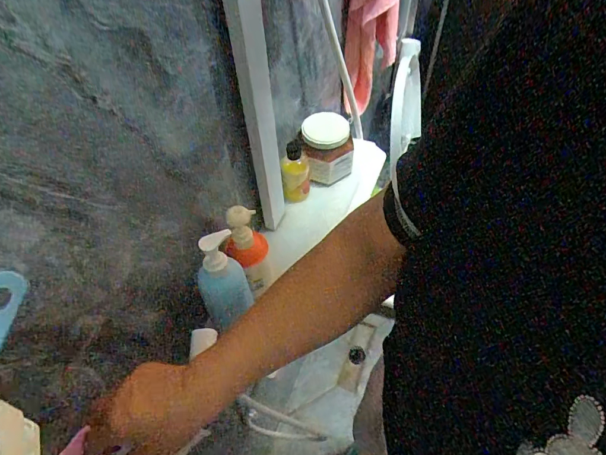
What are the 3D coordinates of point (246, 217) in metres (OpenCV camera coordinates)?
(-0.080, -0.014, 0.570)

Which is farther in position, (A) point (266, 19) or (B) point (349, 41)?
(B) point (349, 41)

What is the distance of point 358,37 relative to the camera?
100.3cm

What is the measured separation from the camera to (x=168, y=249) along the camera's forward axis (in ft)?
1.59

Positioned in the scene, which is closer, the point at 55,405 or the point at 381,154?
the point at 55,405

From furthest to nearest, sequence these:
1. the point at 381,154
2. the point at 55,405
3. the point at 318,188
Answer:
the point at 381,154
the point at 318,188
the point at 55,405

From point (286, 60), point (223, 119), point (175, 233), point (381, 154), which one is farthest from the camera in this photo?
point (381, 154)

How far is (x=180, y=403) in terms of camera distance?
0.43 metres

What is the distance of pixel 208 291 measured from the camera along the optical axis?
0.53 m

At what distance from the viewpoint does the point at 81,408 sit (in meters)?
0.41

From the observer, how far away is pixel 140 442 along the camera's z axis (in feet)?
1.41

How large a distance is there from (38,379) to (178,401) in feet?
0.44

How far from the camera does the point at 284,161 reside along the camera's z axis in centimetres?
77.3

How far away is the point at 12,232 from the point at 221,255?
0.829 feet

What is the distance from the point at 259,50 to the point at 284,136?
43.0 centimetres

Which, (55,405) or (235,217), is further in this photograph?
(235,217)

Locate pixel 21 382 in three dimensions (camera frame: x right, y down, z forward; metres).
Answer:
(-0.269, 0.148, 0.388)

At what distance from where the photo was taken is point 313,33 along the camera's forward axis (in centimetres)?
83.4

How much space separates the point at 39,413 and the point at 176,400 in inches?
5.13

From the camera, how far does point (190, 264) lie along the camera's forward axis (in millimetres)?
505

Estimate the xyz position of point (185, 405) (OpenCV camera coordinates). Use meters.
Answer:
(-0.125, 0.190, 0.434)

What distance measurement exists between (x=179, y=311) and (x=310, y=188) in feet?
1.36

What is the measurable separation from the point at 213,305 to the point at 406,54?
1.51 meters
